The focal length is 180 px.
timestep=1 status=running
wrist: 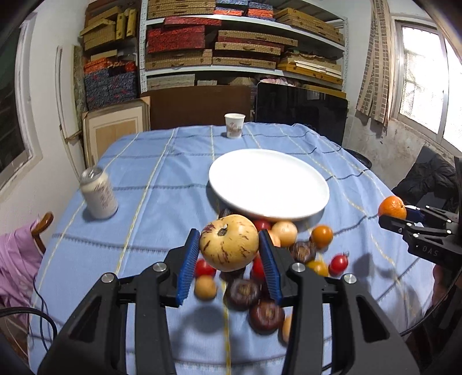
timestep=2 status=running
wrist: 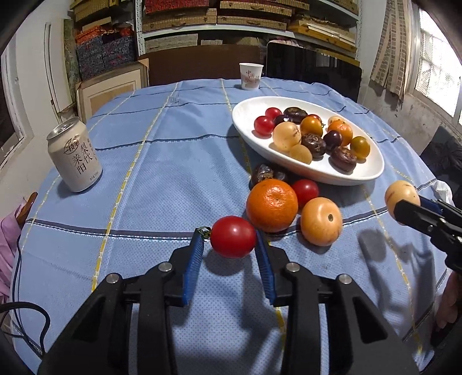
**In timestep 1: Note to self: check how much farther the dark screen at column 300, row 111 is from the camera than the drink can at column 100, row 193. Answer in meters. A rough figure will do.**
The camera's distance to the dark screen at column 300, row 111 is greater than its distance to the drink can at column 100, row 193 by 1.1m.

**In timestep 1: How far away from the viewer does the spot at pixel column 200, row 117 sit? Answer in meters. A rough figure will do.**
The distance from the camera to the spot at pixel column 200, row 117 is 1.3m.

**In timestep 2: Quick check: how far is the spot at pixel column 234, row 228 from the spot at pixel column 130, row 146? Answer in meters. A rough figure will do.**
The straight-line distance between the spot at pixel column 234, row 228 and the spot at pixel column 130, row 146 is 0.2m.

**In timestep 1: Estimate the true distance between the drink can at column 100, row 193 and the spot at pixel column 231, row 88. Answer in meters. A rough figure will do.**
A string stretched from the drink can at column 100, row 193 to the spot at pixel column 231, row 88 would measure 1.3m.

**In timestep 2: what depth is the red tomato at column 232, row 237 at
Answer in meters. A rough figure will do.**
Relative to the camera, the red tomato at column 232, row 237 sits at a depth of 0.1m.

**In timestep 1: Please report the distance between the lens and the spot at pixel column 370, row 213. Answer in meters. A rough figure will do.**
The estimated depth of the spot at pixel column 370, row 213 from the camera is 0.3m.

